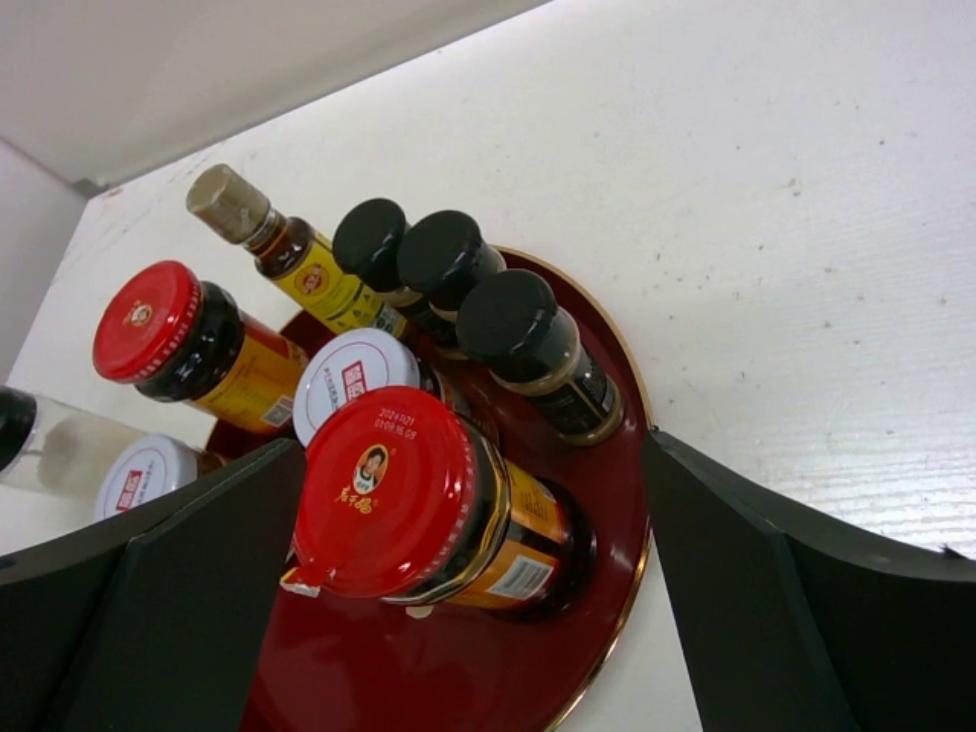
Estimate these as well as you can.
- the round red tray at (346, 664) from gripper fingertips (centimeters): 22.3
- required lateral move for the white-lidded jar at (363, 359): left
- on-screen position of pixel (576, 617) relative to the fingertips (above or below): below
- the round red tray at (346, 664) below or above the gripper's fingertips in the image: below
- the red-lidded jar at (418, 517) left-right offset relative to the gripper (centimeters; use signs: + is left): 1.5
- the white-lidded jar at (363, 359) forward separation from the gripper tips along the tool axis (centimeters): 9.2
